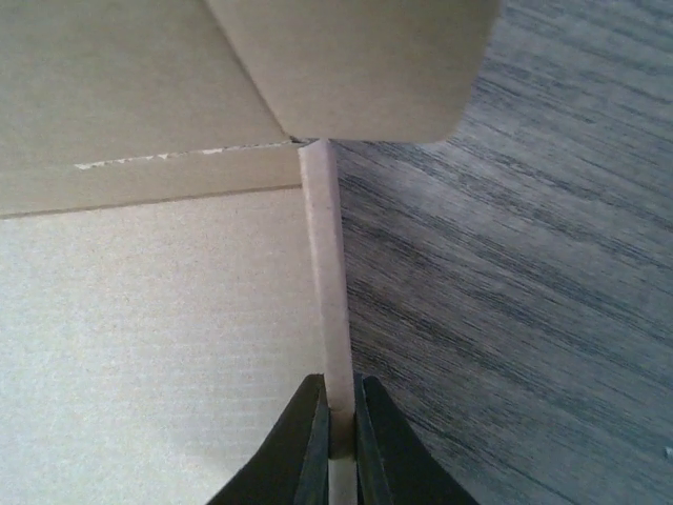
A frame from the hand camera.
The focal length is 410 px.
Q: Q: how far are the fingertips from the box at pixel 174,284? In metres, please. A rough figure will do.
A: approx. 0.05 metres
